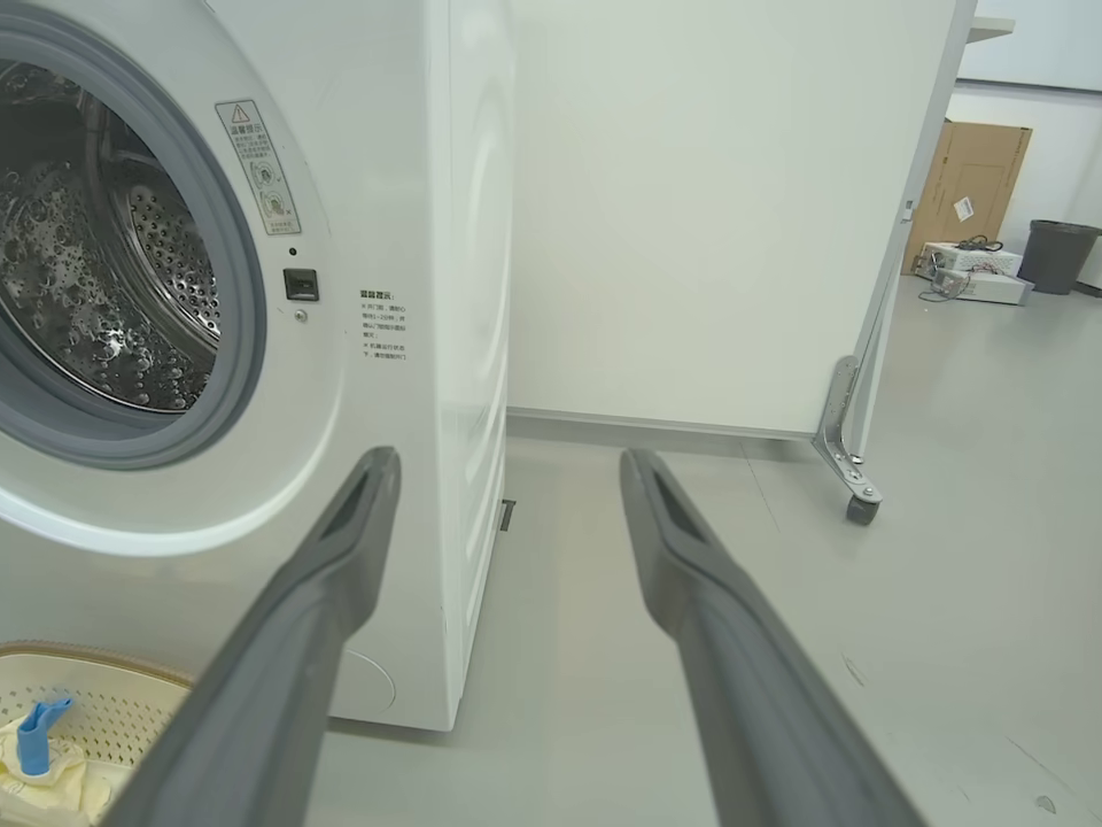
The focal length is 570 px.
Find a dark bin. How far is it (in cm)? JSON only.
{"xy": [1061, 254], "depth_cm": 237.5}
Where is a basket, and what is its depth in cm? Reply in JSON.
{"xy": [98, 677], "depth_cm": 41.8}
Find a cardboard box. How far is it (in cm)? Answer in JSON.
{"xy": [976, 172], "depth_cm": 245.6}
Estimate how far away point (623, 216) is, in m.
0.761
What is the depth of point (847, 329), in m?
0.795
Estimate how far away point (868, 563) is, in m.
0.706
